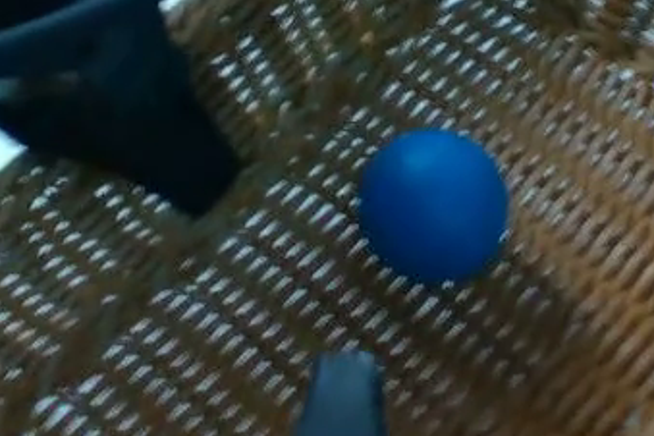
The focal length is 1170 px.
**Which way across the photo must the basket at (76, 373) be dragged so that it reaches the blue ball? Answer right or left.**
right

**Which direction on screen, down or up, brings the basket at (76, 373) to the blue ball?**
up

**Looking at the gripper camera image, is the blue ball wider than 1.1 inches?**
Yes

